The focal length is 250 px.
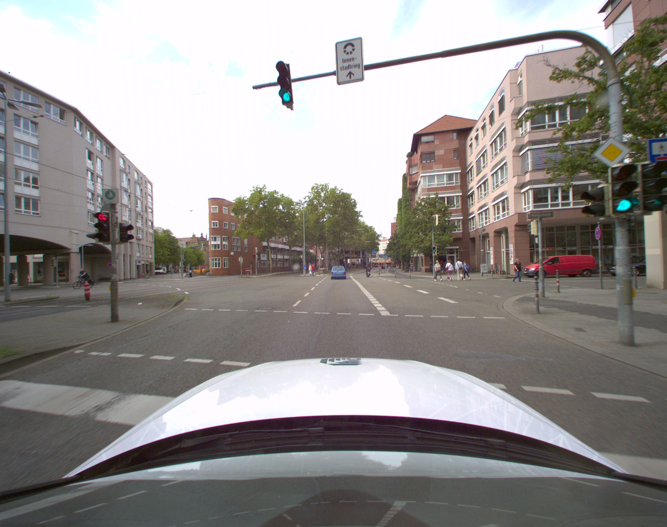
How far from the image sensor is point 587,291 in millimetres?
10946

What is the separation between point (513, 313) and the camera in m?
7.09

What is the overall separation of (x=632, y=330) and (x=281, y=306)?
905cm

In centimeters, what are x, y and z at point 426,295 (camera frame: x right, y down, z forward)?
(427, 143, 1143)

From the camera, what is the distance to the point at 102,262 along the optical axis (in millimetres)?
43819

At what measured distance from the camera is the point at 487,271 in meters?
30.2

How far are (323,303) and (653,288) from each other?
14.8m

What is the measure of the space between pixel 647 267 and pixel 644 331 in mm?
10967

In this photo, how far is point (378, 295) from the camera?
1163 cm

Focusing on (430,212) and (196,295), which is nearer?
(196,295)

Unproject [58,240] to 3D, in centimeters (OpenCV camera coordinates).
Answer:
(-3049, -256, 2837)

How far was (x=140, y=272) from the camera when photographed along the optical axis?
5000cm

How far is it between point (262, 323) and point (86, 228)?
3932 cm

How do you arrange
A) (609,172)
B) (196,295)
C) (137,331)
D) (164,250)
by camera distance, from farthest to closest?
1. (164,250)
2. (196,295)
3. (137,331)
4. (609,172)

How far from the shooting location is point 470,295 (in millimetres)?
11033

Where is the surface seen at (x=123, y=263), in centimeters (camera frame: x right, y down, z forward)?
(-3460, -5, 4204)

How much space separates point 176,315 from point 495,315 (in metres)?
9.38

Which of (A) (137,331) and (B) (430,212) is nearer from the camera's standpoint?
(A) (137,331)

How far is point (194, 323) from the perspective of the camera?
22.1 ft

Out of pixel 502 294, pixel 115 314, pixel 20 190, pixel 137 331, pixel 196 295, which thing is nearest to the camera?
pixel 137 331

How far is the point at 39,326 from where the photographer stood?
6533 millimetres

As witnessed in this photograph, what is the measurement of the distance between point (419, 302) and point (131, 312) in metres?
10.1
